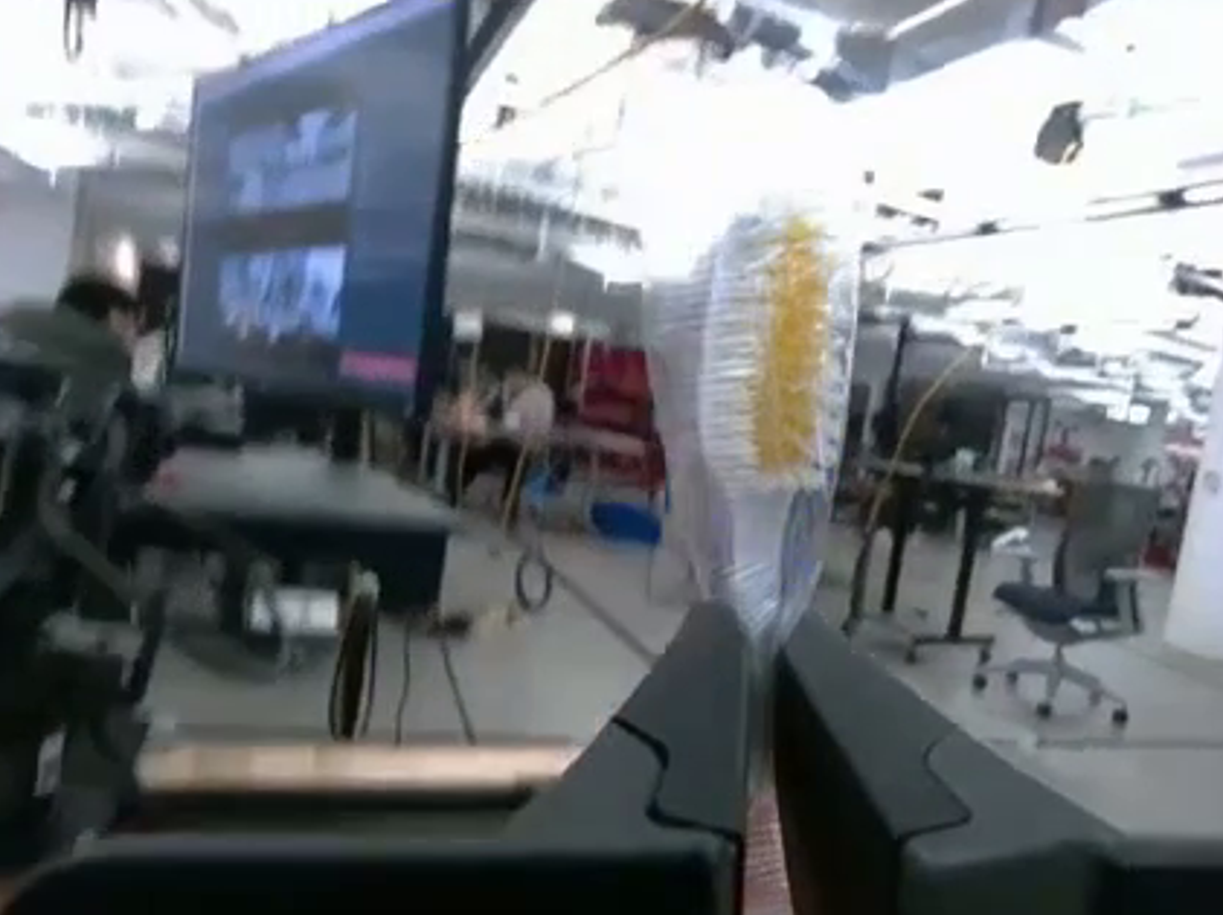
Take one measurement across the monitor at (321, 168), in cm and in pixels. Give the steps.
Real size ≈ 40.0 cm
Edges: (306, 393), (332, 28)
Size in the image = √((332 - 306)² + (393 - 28)²) = 366 px
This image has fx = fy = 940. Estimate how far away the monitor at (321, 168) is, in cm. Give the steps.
Distance = focal length · real size / size in the image = 940 · 40.0 / 366 = 102.7 cm
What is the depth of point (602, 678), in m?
3.78
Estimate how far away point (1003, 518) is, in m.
5.11
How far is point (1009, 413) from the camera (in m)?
5.17
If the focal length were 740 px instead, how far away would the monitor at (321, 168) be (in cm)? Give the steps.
Distance = focal length · real size / size in the image = 740 · 40.0 / 366 = 80.9 cm
